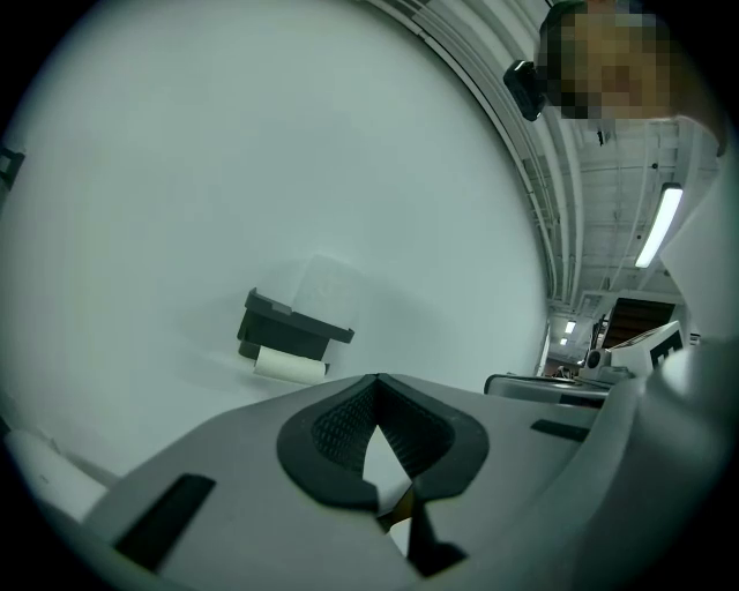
Q: Can you tell how far the spot at pixel <268, 368> is from the camera?
A: 27.4 inches B: 4.5 inches C: 15.0 inches D: 8.2 inches
A: D
Q: camera to the holder at pixel <289, 330> distance pls
A: 23.8 inches B: 11.8 inches
A: B
Q: Measure the thin roll at pixel <289, 365> to the holder at pixel <289, 330>, straight line.
A: 5.6 inches B: 3.5 inches
A: B
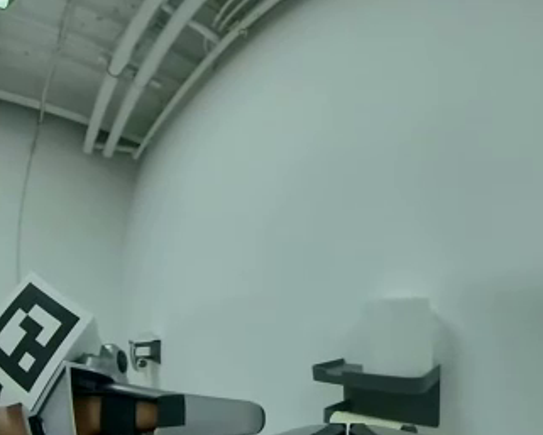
Q: Can you tell how far the holder at pixel <384, 388> is from the camera?
A: 18.0 inches B: 8.9 inches
A: B
Q: camera to the top roll at pixel <396, 327> distance pls
A: 2.8 inches B: 19.1 inches C: 10.0 inches D: 5.3 inches
A: C
Q: Measure the top roll at pixel <396, 327> to the spot at pixel <466, 124>, straight line.
A: 7.7 inches B: 23.4 inches C: 13.4 inches D: 4.4 inches
A: C
